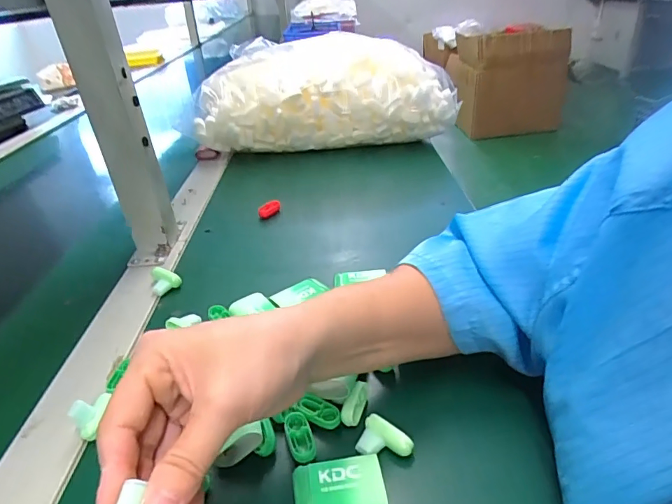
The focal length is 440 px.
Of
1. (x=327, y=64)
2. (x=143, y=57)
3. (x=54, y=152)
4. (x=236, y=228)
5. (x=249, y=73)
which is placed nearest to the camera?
(x=236, y=228)

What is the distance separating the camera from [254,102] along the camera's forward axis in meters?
0.691

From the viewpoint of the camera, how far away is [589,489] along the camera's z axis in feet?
0.676

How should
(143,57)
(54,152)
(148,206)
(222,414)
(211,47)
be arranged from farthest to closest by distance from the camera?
1. (211,47)
2. (143,57)
3. (54,152)
4. (148,206)
5. (222,414)

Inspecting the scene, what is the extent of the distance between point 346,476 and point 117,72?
0.387 metres

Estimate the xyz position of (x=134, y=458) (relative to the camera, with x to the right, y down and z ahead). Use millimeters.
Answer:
(-86, 88, 188)

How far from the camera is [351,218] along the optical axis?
567 millimetres

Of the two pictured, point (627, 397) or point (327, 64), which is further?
point (327, 64)

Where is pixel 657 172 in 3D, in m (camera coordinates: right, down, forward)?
(0.151, -0.037, 0.208)

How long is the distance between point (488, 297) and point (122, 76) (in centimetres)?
37.4

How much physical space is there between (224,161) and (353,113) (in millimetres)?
224

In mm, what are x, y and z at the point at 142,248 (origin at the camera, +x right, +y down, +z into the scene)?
(-213, -3, 488)

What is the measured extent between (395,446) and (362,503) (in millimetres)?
42

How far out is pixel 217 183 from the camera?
2.200 ft

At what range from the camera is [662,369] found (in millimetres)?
202

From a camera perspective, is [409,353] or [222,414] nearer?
[222,414]

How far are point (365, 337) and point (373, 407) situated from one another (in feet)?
0.259

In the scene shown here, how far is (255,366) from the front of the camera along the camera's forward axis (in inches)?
8.09

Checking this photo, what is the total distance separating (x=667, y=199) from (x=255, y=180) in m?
0.536

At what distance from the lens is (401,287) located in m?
0.282

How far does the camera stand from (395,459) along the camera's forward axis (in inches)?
10.83

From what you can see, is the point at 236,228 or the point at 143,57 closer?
the point at 236,228

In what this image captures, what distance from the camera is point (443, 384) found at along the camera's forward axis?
0.321 metres
